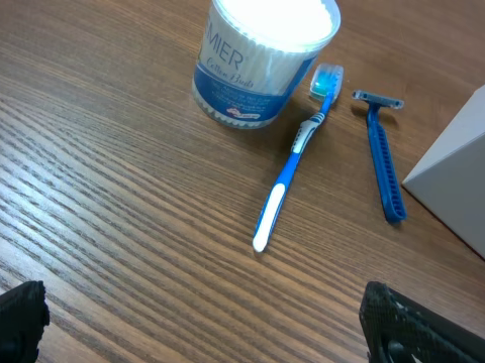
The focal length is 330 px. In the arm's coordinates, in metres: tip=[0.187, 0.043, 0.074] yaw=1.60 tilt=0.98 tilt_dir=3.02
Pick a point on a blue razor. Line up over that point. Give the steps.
Blue razor: at (377, 101)
Where the gripper would land: (166, 326)
Error right in the image ≈ 0.163 m
Error up in the image ≈ 0.175 m
Image right, in the arm's axes = (cos(yaw), sin(yaw)) = (cos(1.60), sin(1.60)) = (-0.029, 1.000)
Image up, in the arm's axes = (-sin(yaw), cos(yaw)) = (-1.000, -0.029)
Move = error right × image right + error up × image up = 0.163 × (-0.029, 1.000) + 0.175 × (-1.000, -0.029) = (-0.180, 0.158) m
Goal = tip + move = (0.187, 0.043) + (-0.180, 0.158) = (0.007, 0.201) m
Distance to move = √((-0.180)² + 0.158²) = 0.240 m
Lined up to begin with (within 0.02 m)? 0.240 ≥ 0.02, so no
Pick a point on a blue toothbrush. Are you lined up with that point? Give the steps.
Blue toothbrush: at (327, 77)
Where the gripper would land: (166, 326)
Error right in the image ≈ 0.125 m
Error up in the image ≈ 0.200 m
Image right, in the arm's axes = (cos(yaw), sin(yaw)) = (cos(1.60), sin(1.60)) = (-0.029, 1.000)
Image up, in the arm's axes = (-sin(yaw), cos(yaw)) = (-1.000, -0.029)
Move = error right × image right + error up × image up = 0.125 × (-0.029, 1.000) + 0.200 × (-1.000, -0.029) = (-0.204, 0.119) m
Goal = tip + move = (0.187, 0.043) + (-0.204, 0.119) = (-0.017, 0.162) m
Distance to move = √((-0.204)² + 0.119²) = 0.236 m
Lined up (within 0.02 m)? 0.236 ≥ 0.02, so no
